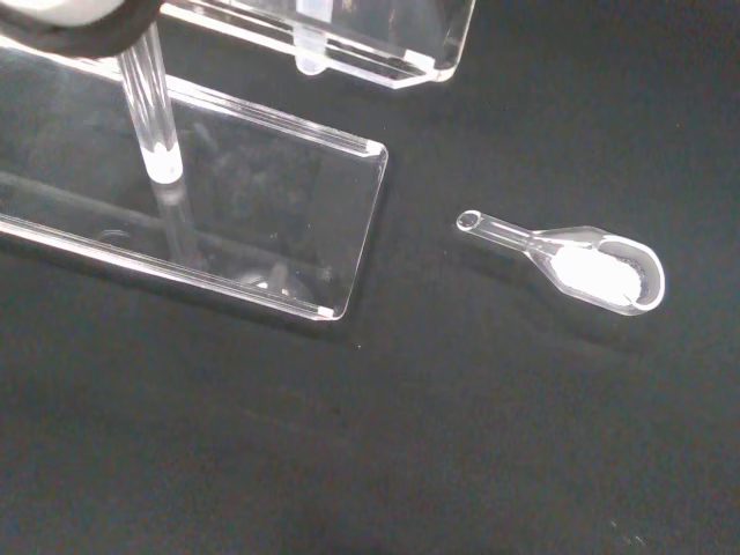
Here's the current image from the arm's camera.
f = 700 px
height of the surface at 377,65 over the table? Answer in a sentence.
Its height is 18.0 cm.

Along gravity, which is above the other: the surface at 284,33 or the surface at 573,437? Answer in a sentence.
The surface at 284,33 is higher.

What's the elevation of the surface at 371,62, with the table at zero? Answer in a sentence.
It's 18.0 cm up.

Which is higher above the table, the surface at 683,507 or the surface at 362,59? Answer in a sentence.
It's the surface at 362,59.

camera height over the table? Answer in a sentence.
The camera is at 31.6 cm.

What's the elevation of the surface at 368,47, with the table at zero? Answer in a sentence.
It's 18.2 cm up.

